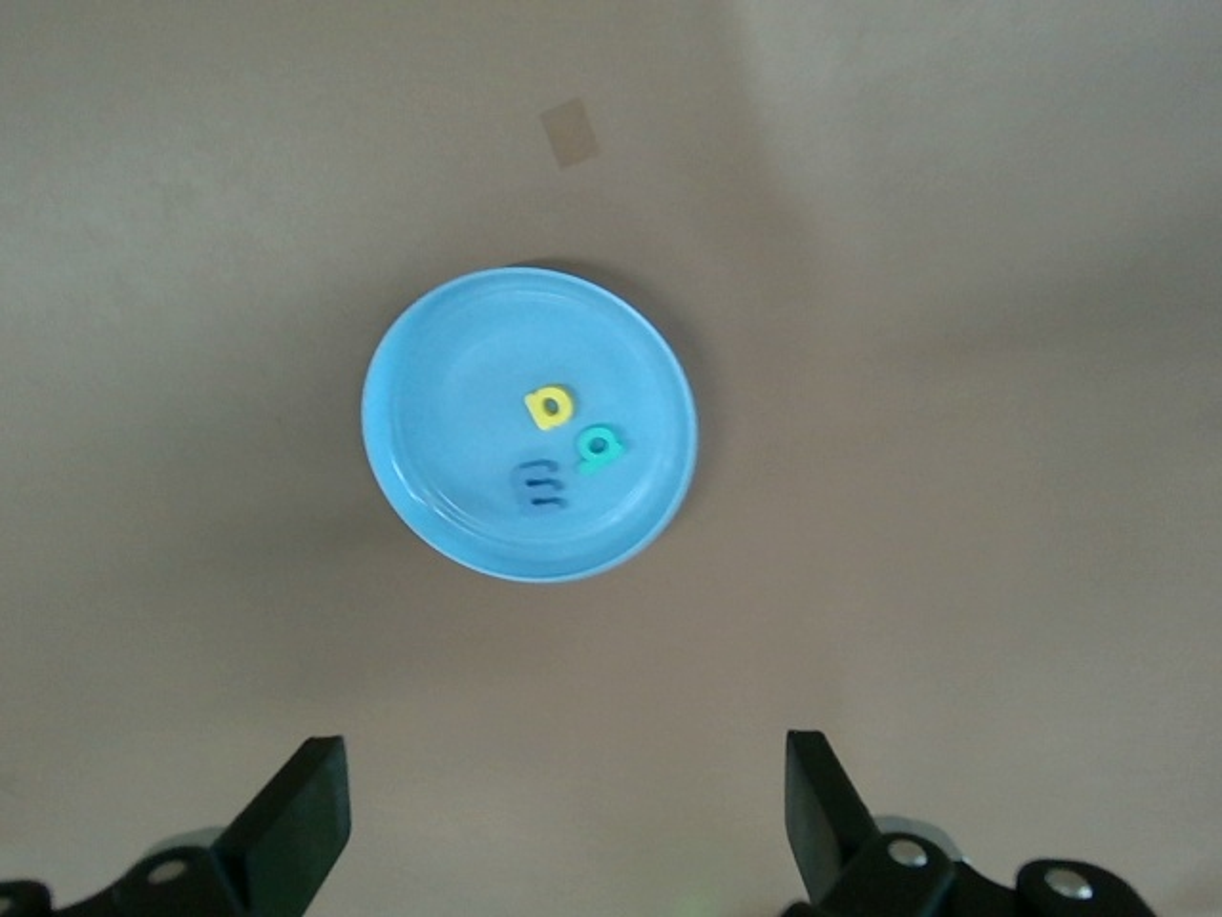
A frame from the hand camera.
1. Before I pick it up, is the blue plate wider than 480 mm? Reply YES or NO.
NO
2. How far does the blue plate lie from the point of view of this shot? Answer in mm.
453 mm
